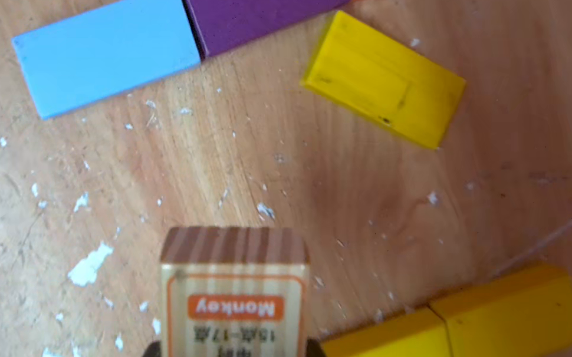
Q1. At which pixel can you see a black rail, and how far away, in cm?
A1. I don't see a black rail.

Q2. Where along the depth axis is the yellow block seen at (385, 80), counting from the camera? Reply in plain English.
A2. It's 16.0 centimeters away.

